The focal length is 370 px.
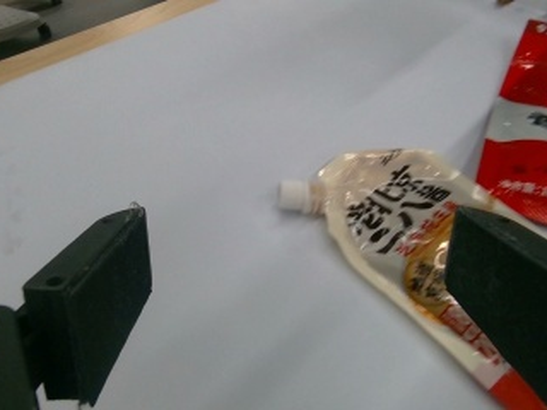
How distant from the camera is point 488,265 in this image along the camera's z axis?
8.6cm

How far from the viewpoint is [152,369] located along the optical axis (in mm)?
172

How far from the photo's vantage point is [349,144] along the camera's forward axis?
26.7 cm

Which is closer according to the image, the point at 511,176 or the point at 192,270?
the point at 192,270

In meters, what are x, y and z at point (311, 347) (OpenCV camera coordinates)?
(0.018, 0.069, 0.179)

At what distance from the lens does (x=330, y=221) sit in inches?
8.45

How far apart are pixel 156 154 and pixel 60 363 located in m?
0.213

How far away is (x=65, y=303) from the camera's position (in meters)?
0.061

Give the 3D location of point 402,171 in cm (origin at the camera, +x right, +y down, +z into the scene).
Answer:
(8.0, -2.1, 23.5)

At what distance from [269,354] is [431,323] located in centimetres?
8.0

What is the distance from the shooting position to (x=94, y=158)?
0.260 m

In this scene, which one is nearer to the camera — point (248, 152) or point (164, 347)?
point (164, 347)

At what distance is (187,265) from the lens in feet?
0.677

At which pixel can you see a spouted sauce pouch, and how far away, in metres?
[394, 212], 0.219 metres

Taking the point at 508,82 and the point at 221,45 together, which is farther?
the point at 221,45

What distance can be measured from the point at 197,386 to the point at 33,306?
0.412 ft

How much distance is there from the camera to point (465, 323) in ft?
0.574

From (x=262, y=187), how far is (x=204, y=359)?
0.112 meters
